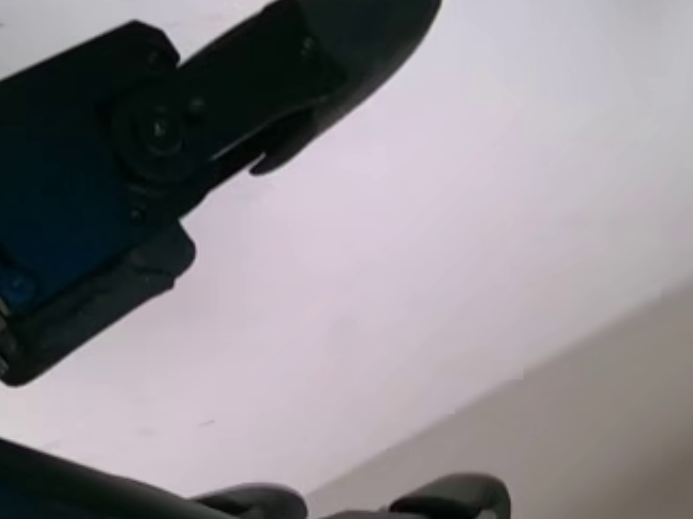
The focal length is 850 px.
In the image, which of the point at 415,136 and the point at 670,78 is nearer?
the point at 415,136

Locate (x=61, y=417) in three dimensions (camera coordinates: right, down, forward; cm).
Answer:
(-16.7, 9.2, 47.4)

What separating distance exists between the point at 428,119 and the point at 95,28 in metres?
0.215

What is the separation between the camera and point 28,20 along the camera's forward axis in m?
0.316

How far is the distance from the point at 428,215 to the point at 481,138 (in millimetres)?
58

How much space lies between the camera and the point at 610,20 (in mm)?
537

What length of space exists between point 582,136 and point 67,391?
38.2cm

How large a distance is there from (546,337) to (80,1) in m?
0.584

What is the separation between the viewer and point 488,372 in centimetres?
77.8

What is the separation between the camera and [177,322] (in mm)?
482

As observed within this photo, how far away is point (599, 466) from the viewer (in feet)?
3.151

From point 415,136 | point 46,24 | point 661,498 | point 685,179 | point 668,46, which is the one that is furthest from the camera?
point 661,498

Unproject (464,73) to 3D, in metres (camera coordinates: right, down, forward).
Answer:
(0.064, -0.101, 0.488)

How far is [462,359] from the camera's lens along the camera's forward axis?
727mm

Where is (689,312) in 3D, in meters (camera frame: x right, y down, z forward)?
(0.371, 0.059, 0.952)

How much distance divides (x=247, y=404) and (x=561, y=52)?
300 mm

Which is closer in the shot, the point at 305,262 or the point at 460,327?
the point at 305,262

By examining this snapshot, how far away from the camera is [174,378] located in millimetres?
513

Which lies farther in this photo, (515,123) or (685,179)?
(685,179)

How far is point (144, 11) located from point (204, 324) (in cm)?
20.7

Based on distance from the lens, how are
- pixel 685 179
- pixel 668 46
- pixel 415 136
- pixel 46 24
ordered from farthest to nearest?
1. pixel 685 179
2. pixel 668 46
3. pixel 415 136
4. pixel 46 24

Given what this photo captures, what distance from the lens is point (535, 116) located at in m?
0.556

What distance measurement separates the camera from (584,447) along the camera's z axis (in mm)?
940
